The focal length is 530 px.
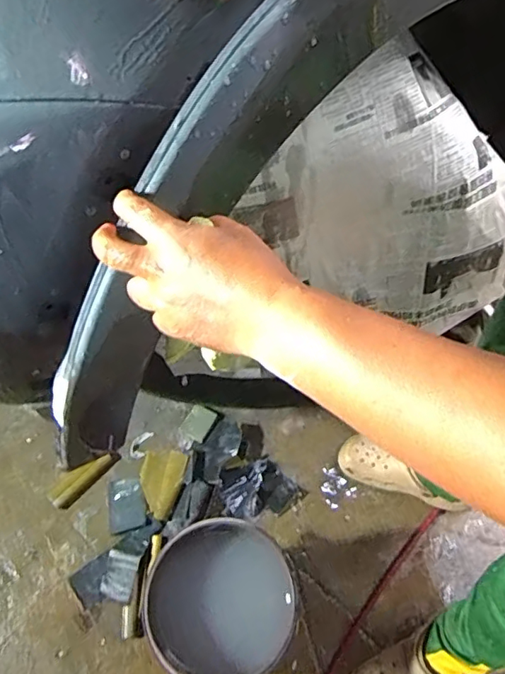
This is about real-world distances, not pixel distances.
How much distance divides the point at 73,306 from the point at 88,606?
725 millimetres

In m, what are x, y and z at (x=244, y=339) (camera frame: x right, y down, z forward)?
(-0.005, 0.002, 0.343)

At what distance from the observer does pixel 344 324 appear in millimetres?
300

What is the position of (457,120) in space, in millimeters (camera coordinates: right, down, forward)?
(271, -285, 694)

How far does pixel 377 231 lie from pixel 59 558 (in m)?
0.875

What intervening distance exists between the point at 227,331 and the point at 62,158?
0.205 meters

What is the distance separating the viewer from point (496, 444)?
0.240 m

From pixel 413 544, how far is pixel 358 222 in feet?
2.277

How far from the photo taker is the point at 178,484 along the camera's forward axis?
3.651 feet

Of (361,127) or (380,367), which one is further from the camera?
(361,127)

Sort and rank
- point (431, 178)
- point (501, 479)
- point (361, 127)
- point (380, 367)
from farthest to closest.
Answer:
point (431, 178)
point (361, 127)
point (380, 367)
point (501, 479)

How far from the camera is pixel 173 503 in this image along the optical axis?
1.087 metres

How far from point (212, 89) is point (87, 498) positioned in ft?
3.140

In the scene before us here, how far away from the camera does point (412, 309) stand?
2.913 ft

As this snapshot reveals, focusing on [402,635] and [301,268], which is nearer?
[301,268]

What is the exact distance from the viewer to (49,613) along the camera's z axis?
100.3 centimetres

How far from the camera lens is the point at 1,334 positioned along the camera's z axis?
1.774 ft

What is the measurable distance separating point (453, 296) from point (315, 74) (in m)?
0.554

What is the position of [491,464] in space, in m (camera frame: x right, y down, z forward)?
(0.109, 0.058, 0.241)

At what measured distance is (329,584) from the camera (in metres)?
1.043

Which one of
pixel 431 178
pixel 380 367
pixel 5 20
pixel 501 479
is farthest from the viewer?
pixel 431 178

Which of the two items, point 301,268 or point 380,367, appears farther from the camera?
point 301,268

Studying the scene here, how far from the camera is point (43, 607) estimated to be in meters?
1.009
